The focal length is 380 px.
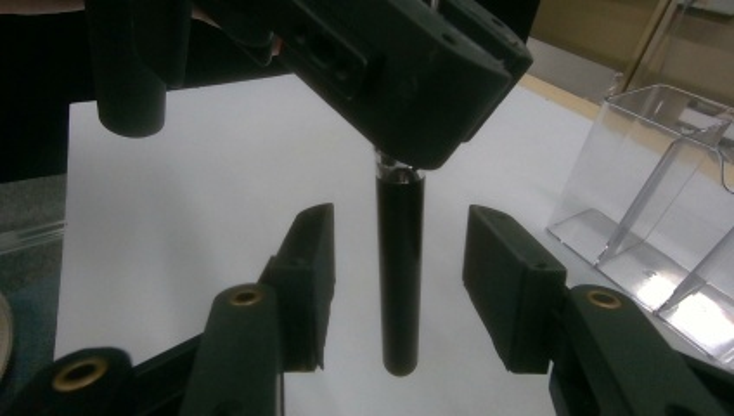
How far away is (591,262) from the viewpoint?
0.820 ft

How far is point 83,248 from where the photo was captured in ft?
0.798

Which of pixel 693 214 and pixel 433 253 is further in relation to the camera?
pixel 433 253

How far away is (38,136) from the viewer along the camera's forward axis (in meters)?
1.100

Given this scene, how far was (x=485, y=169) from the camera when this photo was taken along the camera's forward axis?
1.101 ft

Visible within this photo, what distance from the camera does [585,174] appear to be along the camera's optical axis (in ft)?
0.769

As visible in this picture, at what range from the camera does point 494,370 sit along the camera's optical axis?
19.2 centimetres

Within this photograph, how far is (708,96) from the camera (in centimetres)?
128.2

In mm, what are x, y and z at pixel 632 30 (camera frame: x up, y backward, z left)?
(660, -1388, -991)

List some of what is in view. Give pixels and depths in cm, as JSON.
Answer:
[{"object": "handle", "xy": [399, 267], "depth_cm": 8.9}]

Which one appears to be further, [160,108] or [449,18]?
[160,108]

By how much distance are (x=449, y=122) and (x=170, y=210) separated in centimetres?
26.1

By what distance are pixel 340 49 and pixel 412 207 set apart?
0.035m

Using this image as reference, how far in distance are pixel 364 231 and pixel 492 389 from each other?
0.418 ft

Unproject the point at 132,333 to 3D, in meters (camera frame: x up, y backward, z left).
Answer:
(-0.067, -0.199, 0.124)

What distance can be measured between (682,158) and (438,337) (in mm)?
153

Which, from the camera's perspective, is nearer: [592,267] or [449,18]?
[449,18]

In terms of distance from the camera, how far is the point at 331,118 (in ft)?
1.294
